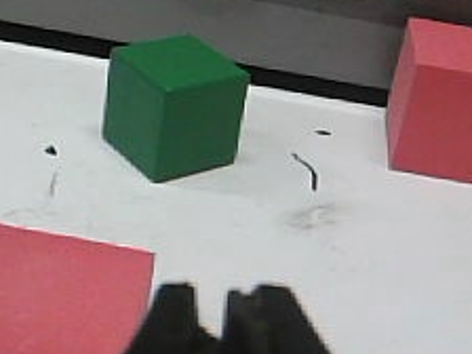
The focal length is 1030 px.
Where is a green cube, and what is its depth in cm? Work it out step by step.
Pixel: (175, 91)
Endpoints: (168, 179), (182, 36)
Apparent size = sqrt((182 - 168)^2 + (179 - 36)^2) = 144 px
Physical size: about 6.9 cm
Depth = focal length * physical size / apparent size = 1030 * 6.9 / 144 = 49.4 cm
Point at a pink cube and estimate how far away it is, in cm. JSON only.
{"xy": [466, 81], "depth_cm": 49.4}
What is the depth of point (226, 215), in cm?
46.2
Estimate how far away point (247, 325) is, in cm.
11.1
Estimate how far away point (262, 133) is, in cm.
53.3
